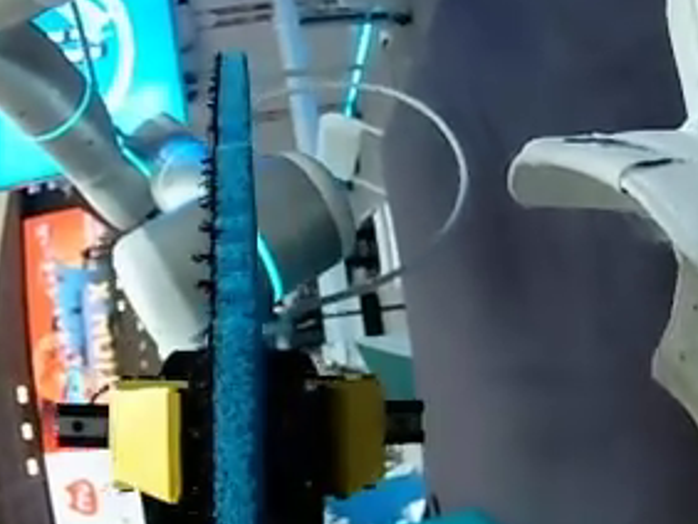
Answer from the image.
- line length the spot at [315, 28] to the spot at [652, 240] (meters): 3.13
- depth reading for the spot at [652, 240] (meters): 0.30
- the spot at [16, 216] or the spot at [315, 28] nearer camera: spot at [315, 28]
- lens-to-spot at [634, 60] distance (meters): 0.29
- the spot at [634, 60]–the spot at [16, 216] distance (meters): 6.44
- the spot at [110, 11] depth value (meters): 1.33
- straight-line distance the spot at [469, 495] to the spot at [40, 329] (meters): 6.00
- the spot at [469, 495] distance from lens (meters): 0.69
